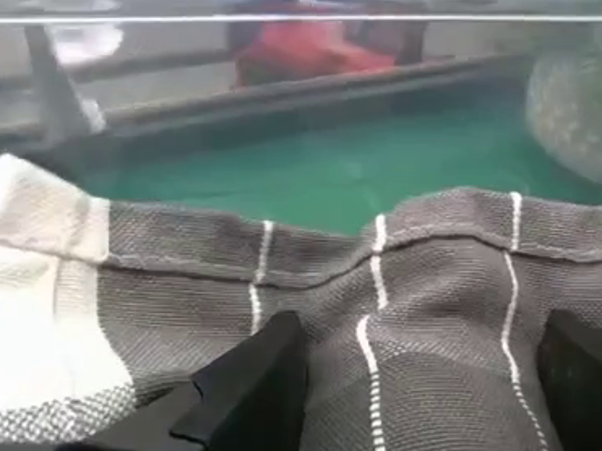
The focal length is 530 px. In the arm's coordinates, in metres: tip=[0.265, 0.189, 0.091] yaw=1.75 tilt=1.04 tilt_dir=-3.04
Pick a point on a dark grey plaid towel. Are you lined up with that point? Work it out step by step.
Dark grey plaid towel: pixel (500, 341)
Spot straight below the gripper: (422, 339)
Error right in the image: about 0.017 m
Error up in the image: about 0.000 m
Image right, in the arm's axes = (cos(yaw), sin(yaw)) = (cos(1.75), sin(1.75)) = (-0.178, 0.984)
Image up, in the arm's axes = (-sin(yaw), cos(yaw)) = (-0.984, -0.178)
Move = error right * image right + error up * image up = 0.017 * (-0.178, 0.984) + 0.000 * (-0.984, -0.178) = (-0.003, 0.017) m
Target = tip + move = (0.265, 0.189) + (-0.003, 0.017) = (0.262, 0.206) m
Length of the move = sqrt((-0.003)^2 + 0.017^2) = 0.017 m
Lined up (within 0.02 m)? 0.017 < 0.02, so yes
